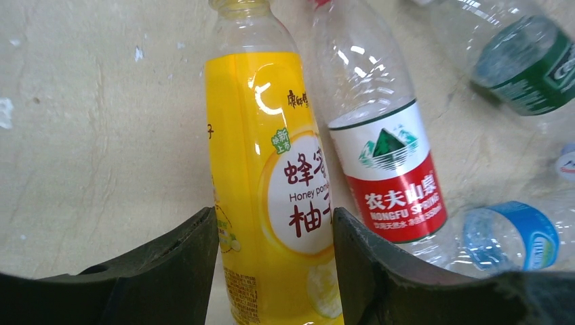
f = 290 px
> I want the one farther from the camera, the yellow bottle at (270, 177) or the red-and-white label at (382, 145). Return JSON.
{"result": "red-and-white label"}
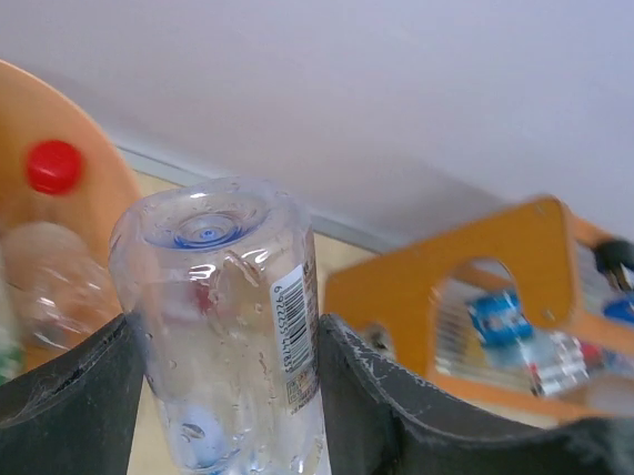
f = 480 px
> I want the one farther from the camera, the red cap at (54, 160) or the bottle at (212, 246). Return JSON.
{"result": "red cap"}
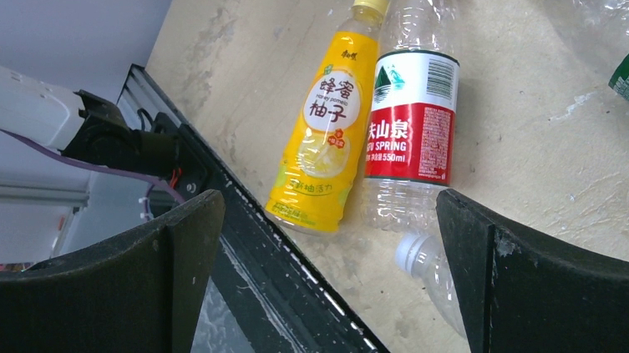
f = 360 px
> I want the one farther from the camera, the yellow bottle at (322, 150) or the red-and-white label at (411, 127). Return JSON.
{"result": "yellow bottle"}
